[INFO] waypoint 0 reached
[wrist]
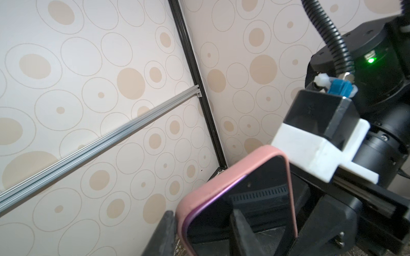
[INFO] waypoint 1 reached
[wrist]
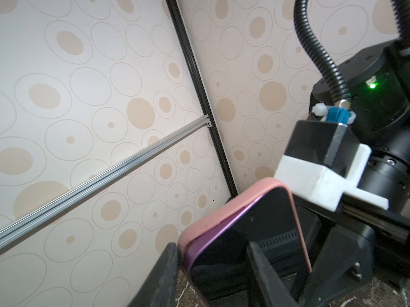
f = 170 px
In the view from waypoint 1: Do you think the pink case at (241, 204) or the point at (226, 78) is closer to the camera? The pink case at (241, 204).
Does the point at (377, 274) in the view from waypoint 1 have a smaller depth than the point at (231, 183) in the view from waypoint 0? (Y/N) N.
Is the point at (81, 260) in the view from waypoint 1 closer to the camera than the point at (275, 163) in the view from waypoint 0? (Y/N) N.
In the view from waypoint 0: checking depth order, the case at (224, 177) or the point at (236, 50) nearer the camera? The case at (224, 177).
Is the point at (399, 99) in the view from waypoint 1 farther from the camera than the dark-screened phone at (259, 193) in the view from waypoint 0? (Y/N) Y.
